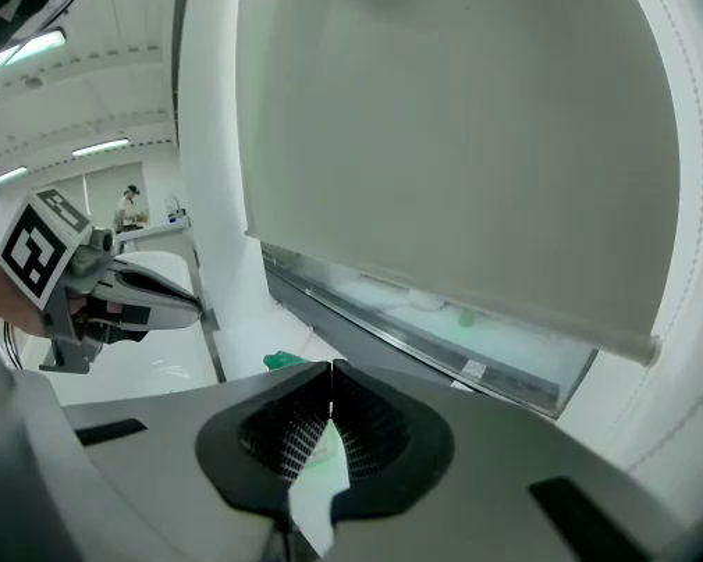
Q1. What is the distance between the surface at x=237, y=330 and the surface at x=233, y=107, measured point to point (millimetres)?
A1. 725 millimetres

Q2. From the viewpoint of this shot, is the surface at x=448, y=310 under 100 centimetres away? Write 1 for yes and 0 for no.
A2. 1

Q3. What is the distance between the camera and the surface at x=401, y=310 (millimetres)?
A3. 612 millimetres

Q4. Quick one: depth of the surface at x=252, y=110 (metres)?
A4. 0.378 metres

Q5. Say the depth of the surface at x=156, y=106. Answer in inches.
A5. 64.7 inches

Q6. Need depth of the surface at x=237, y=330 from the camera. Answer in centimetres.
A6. 64.3 centimetres

